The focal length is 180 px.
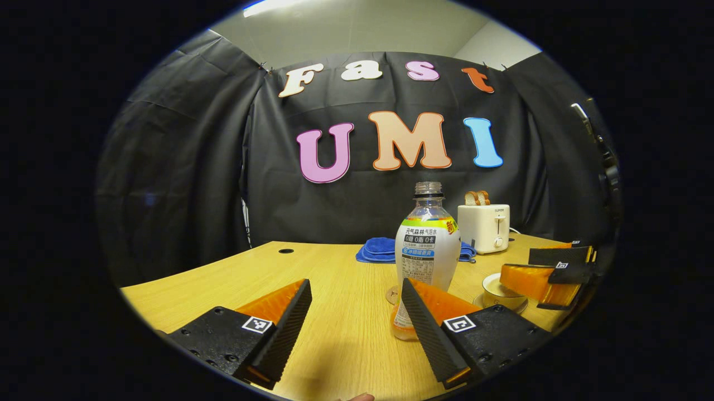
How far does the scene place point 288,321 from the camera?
0.076 m

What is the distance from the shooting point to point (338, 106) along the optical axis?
2.600ft

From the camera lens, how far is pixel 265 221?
73.4 centimetres

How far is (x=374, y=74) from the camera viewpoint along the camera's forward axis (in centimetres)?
80.5

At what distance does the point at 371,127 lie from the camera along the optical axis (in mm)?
769

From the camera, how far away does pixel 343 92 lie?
79.9 cm

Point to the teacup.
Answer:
(496, 287)

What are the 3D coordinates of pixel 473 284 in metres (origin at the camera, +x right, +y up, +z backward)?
(0.227, -0.177, -0.254)

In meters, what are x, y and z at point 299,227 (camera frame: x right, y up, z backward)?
(-0.256, -0.124, -0.768)

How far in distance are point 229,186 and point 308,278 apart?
0.569 metres

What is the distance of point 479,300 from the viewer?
0.583 ft

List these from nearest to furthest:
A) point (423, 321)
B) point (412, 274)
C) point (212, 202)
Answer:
point (423, 321) < point (412, 274) < point (212, 202)

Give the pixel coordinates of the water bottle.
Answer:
[427, 256]

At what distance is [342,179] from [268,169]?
348mm

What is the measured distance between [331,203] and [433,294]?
2.262 ft

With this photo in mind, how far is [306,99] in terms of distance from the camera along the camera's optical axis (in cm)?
81.1

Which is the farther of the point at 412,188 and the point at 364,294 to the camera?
the point at 412,188

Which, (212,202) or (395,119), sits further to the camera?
(395,119)

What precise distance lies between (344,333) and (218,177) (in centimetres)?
75.0
